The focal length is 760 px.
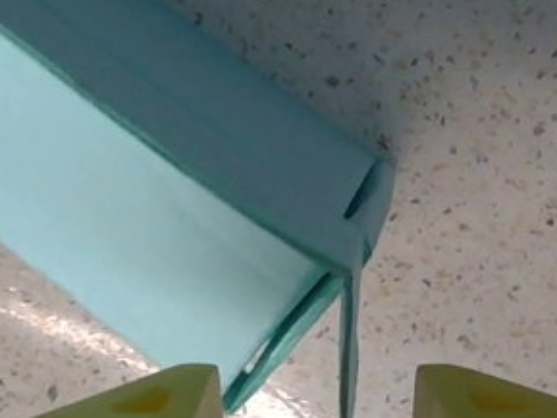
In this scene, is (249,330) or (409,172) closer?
(249,330)

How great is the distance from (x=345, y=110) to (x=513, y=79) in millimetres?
50

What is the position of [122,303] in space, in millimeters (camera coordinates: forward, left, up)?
(139, 28, -17)

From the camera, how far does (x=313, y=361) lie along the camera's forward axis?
0.241m

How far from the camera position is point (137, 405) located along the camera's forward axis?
8.3cm

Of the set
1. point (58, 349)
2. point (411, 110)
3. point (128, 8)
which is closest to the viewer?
point (128, 8)

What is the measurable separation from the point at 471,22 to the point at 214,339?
13.1cm

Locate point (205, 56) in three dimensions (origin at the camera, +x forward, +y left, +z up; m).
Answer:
(0.211, 0.021, 0.043)

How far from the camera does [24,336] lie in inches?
10.12

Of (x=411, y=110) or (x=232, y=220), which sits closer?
(x=232, y=220)

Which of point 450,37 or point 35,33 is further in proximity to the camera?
point 450,37

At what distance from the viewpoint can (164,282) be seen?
0.448ft

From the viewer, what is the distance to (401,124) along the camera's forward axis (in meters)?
0.225

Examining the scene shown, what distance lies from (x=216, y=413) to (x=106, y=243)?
5.3 cm

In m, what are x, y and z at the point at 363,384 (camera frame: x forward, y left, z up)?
(0.239, -0.026, -0.053)

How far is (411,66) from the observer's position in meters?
0.222

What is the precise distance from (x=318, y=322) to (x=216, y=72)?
0.283 feet

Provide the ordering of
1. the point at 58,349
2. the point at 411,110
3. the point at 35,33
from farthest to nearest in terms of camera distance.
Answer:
the point at 58,349 → the point at 411,110 → the point at 35,33

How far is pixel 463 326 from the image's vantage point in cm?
23.1

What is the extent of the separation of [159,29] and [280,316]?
0.335 ft

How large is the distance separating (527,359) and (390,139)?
77 millimetres

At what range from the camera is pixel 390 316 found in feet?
0.770

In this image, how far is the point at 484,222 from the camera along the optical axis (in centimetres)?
22.5
